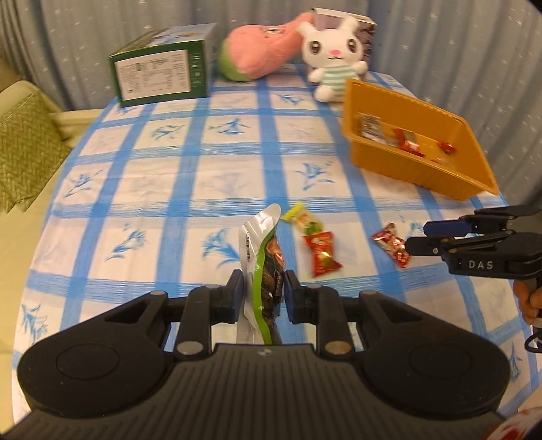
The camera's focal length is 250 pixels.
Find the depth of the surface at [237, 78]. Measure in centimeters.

50.5

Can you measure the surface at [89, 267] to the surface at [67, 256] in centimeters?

4.4

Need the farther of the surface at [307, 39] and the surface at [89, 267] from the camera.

surface at [307, 39]

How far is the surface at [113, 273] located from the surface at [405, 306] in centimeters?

27.3

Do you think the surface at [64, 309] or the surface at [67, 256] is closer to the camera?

surface at [64, 309]

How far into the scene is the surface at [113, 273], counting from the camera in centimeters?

23.9

